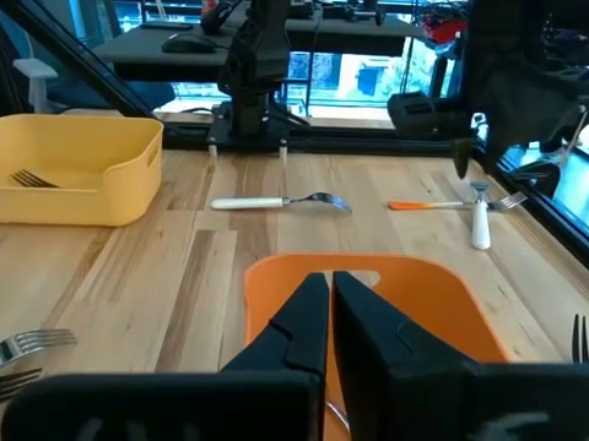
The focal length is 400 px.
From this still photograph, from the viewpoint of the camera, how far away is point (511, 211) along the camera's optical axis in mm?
507

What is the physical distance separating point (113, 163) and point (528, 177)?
55.5 centimetres

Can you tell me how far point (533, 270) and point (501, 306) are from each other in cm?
7.9

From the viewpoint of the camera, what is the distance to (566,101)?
12.25 inches

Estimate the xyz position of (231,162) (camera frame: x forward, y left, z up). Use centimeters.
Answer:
(58.9, 9.3, 8.6)

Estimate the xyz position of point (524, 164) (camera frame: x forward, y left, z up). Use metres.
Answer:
(0.595, -0.343, 0.083)

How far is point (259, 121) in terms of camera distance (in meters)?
0.614

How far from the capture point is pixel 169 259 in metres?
0.390

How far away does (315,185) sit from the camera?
0.541m

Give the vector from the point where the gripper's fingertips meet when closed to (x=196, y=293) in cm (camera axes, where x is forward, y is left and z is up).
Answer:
(24.3, 9.6, -4.6)

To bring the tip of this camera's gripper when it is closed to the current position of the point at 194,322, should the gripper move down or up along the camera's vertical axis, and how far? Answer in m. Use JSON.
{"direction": "down", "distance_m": 0.064}

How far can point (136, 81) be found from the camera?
3.031 ft

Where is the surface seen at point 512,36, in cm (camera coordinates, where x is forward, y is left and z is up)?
(31.6, -17.3, 14.7)

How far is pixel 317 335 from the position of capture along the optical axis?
69 mm

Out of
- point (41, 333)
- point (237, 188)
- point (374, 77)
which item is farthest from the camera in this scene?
point (374, 77)

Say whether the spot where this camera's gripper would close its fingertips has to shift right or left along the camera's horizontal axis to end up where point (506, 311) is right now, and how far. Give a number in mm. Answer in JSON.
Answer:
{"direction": "right", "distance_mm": 177}

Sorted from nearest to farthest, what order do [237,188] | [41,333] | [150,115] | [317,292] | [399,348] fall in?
[399,348]
[317,292]
[41,333]
[237,188]
[150,115]

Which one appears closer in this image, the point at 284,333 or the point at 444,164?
the point at 284,333

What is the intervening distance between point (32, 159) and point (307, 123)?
1.358 ft

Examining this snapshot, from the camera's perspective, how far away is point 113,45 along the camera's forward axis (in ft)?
3.167

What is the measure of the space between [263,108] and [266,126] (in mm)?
41

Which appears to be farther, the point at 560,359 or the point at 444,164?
the point at 444,164

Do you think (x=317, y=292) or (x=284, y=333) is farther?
(x=317, y=292)

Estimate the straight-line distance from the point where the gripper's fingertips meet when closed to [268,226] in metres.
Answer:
0.342

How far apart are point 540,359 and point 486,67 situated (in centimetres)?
24.0

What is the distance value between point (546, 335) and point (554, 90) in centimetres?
19.9

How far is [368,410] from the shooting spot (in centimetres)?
7.0
